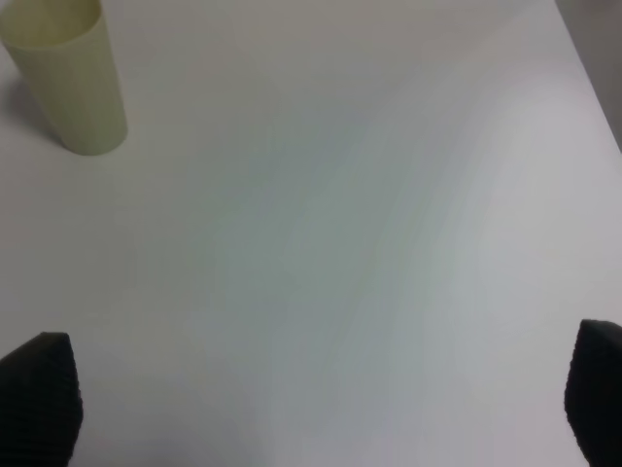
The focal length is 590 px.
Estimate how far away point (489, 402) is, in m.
0.376
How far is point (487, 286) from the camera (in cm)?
43.0
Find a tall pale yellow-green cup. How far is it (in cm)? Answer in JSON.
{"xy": [68, 83], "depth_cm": 39.9}
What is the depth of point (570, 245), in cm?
46.0
